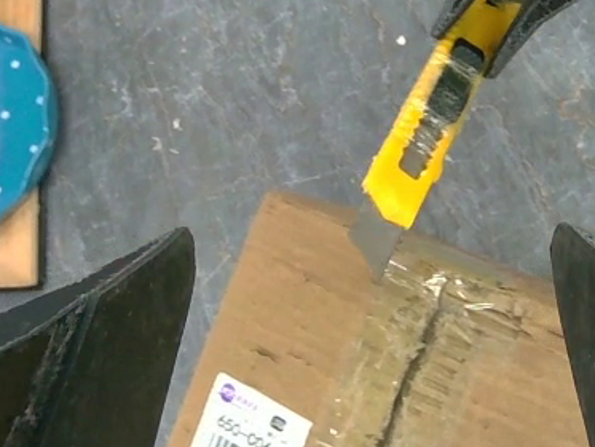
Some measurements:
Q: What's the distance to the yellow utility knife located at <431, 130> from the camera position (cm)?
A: 22.1cm or so.
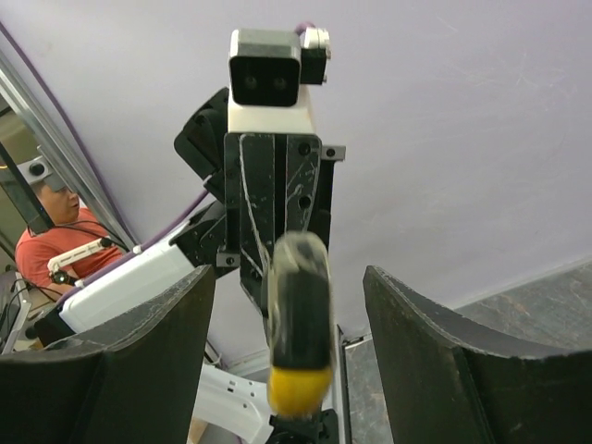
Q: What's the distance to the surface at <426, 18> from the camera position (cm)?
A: 55.6cm or so.
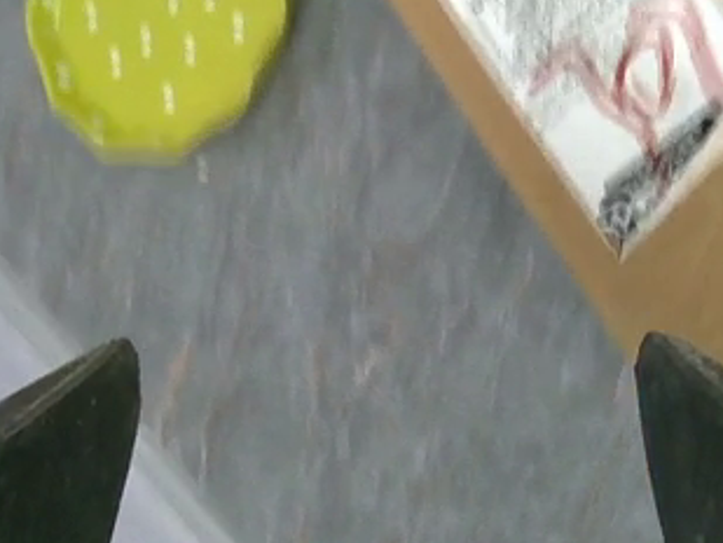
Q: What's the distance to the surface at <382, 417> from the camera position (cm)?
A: 46.3cm or so.
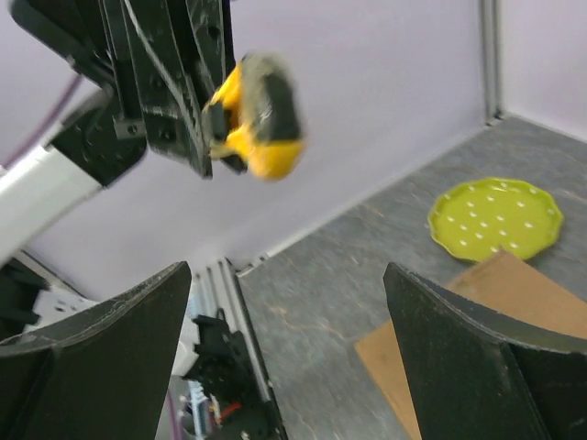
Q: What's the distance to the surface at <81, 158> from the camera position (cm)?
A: 28.9cm or so.
